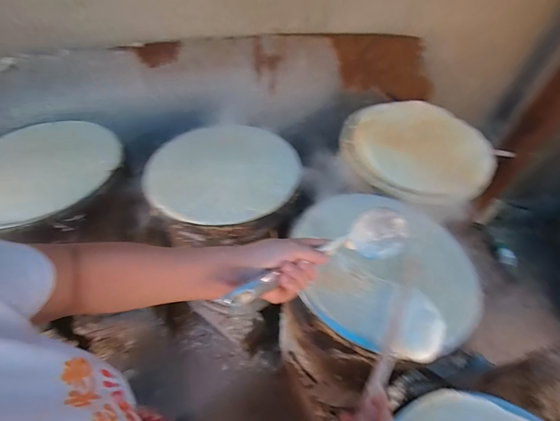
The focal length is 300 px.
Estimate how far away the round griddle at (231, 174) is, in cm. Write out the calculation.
Endpoints: (141, 176), (302, 176)
Actual span ≈ 40.5 cm
Apparent span = 302 − 141 = 161 px
Depth = focal length × actual span / apparent span = 300 × 40.5 / 161 = 75.5 cm
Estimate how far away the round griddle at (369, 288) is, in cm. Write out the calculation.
Endpoints: (299, 294), (483, 295)
Actual span ≈ 35.8 cm
Apparent span = √((483 − 299)² + (295 − 294)²) = 184 px
Depth = focal length × actual span / apparent span = 300 × 35.8 / 184 = 58.4 cm
